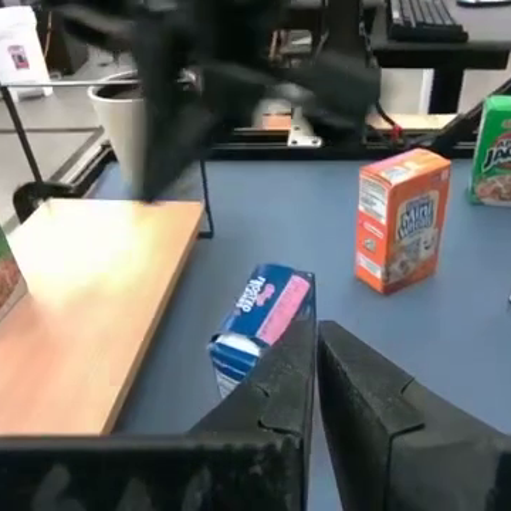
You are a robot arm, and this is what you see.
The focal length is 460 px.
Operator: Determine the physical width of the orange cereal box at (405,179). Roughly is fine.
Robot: 3 inches
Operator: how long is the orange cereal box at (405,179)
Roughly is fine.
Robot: 5 inches
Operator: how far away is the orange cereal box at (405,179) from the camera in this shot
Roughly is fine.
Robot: 15 inches
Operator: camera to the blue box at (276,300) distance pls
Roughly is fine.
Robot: 10 inches
